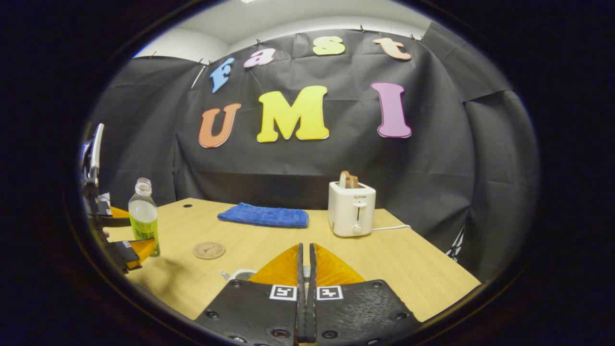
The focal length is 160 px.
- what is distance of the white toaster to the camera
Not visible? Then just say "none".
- It's 41.3 centimetres away.
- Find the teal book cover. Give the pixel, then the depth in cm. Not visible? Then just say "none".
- none
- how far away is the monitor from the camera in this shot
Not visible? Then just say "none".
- none
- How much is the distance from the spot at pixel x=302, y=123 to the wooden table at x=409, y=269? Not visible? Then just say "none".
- 70.7 centimetres
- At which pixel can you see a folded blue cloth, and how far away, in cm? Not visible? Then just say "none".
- x=263, y=216, 54.1 centimetres
